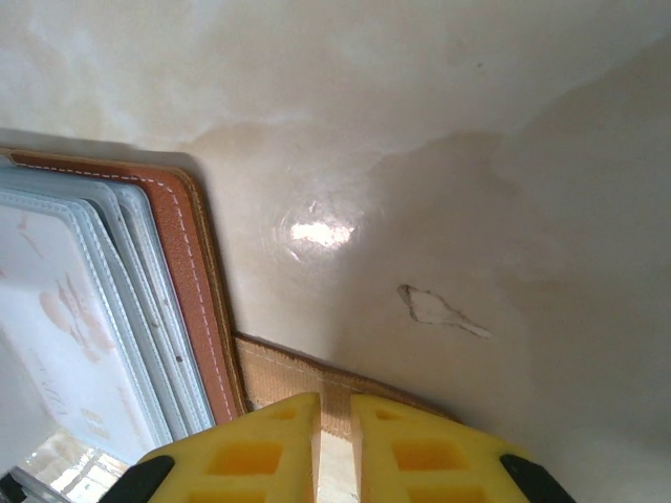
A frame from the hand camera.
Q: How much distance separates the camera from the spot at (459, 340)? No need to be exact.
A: 0.07 meters
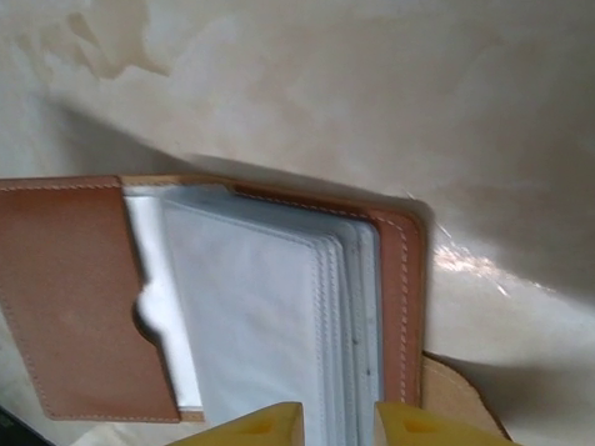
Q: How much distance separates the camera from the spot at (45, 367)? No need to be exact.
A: 0.20 meters
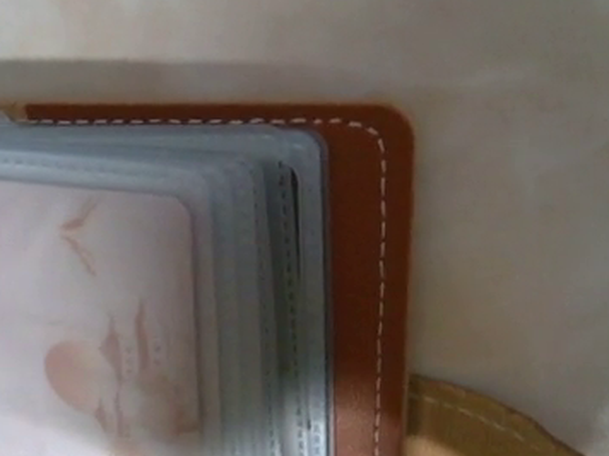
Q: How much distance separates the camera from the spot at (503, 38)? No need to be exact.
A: 0.09 meters
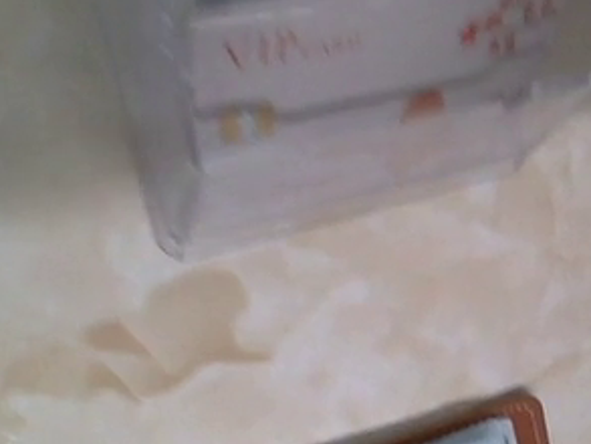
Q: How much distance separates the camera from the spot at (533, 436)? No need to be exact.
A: 0.22 meters
